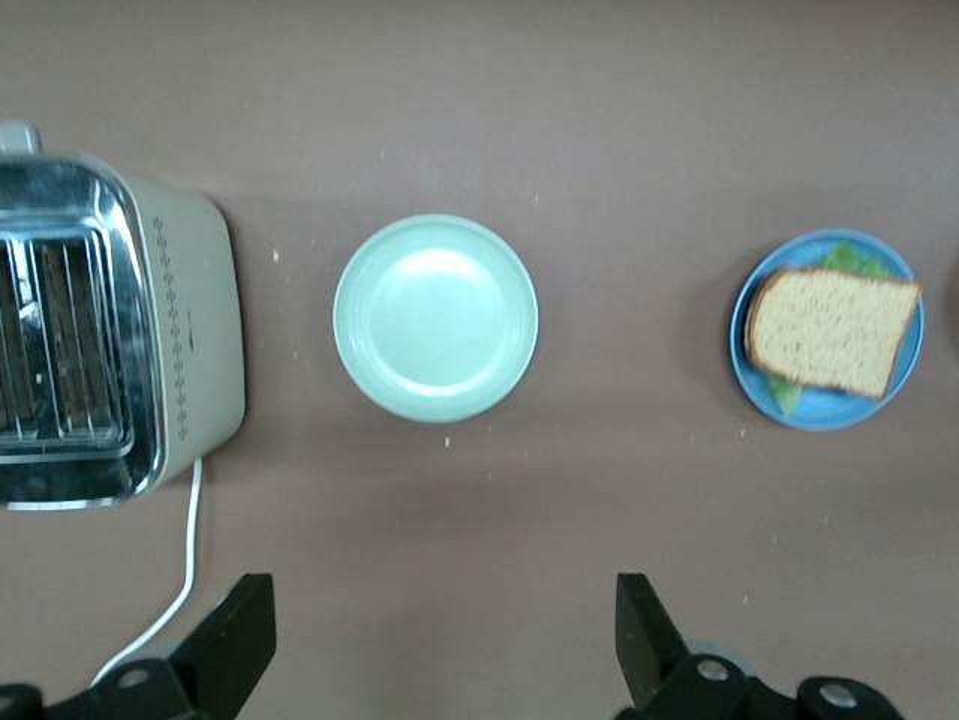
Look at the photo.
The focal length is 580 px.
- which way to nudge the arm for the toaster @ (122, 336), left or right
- Left.
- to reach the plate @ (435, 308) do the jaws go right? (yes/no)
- No.
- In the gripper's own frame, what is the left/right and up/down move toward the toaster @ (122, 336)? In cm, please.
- Left by 24.0 cm / up by 6.2 cm.
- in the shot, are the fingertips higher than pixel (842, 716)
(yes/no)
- Yes.
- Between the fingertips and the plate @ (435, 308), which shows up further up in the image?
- The plate @ (435, 308).
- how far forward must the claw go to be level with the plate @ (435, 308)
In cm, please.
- Approximately 42.4 cm.
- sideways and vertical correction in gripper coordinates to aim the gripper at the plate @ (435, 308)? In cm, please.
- Left by 3.9 cm / up by 8.3 cm.
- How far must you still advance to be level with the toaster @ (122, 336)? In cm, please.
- Approximately 23.9 cm.
